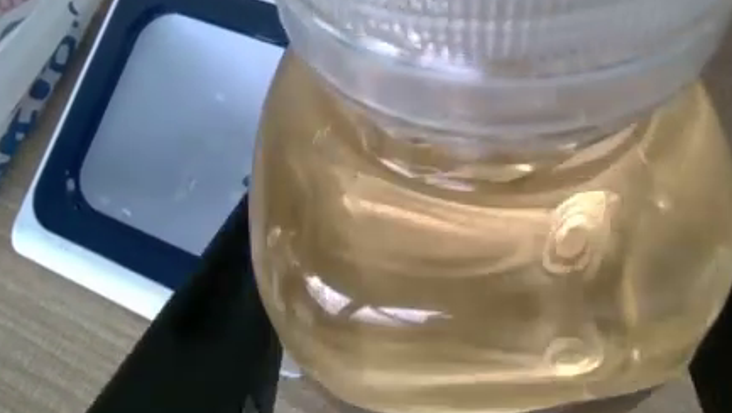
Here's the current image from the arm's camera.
Estimate how far from the lens point [119, 258] is. Use millimetres. Just the number.
Answer: 184
So how far away from us is point [103, 115] in this picture (millimetres)? Just the number.
Answer: 199
Distance between point [115, 43] and point [119, 258] please
Use millimetres. Just the number.
Answer: 76
